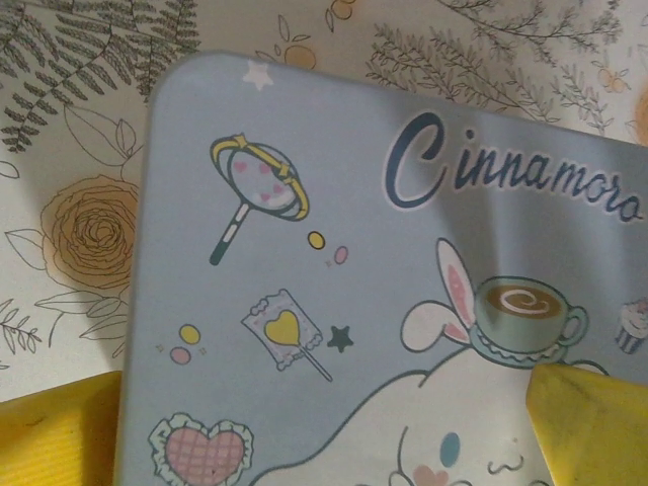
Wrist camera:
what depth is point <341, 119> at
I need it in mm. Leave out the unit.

73

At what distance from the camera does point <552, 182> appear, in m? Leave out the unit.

0.090

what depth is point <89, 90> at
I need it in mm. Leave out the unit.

135

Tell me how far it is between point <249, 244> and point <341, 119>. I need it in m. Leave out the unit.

0.029

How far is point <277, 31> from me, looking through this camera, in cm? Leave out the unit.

15.6

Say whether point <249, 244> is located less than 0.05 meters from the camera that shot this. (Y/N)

N.

